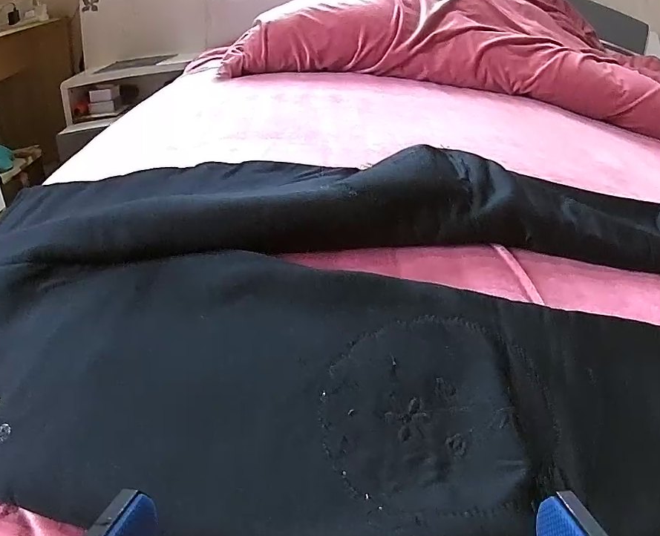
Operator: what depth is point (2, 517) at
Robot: I'd say 17.5 cm.
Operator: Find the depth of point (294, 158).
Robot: Roughly 55.8 cm from the viewpoint.
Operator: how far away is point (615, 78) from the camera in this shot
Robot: 100.7 cm from the camera.
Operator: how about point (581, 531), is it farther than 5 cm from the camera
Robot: Yes
